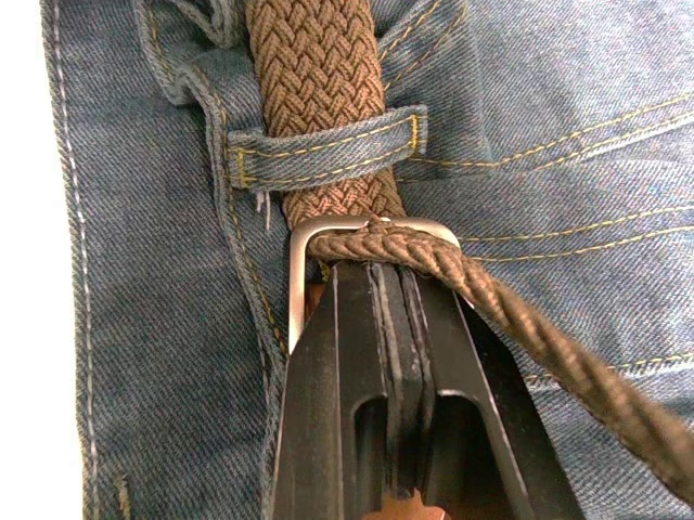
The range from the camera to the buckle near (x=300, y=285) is 9 cm.
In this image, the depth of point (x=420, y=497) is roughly 7 cm.
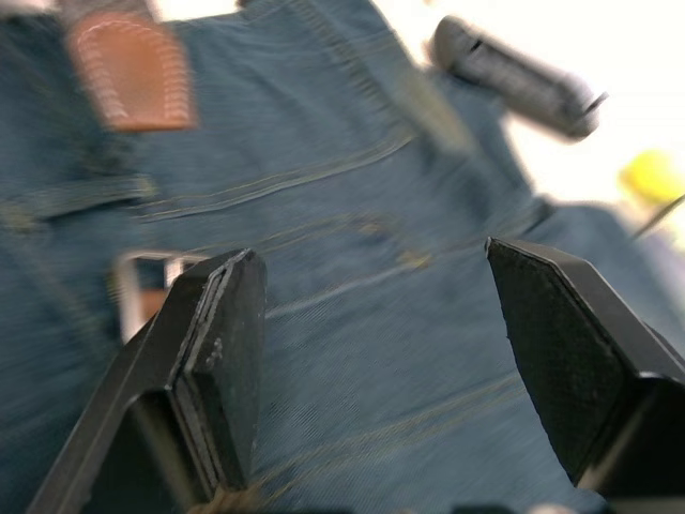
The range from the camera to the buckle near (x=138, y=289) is 15 cm.
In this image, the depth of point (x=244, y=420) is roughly 7 cm.
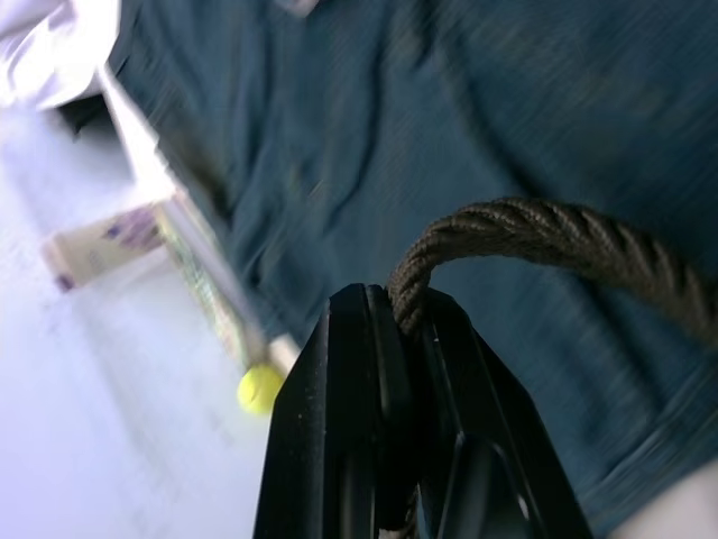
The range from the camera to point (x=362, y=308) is 8 cm.
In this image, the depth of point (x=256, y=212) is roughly 34 cm.
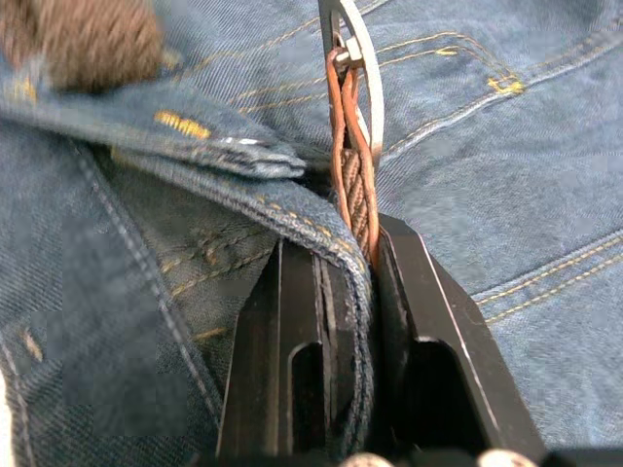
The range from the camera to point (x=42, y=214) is 10 cm.
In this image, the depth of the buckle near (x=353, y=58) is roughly 8 cm.
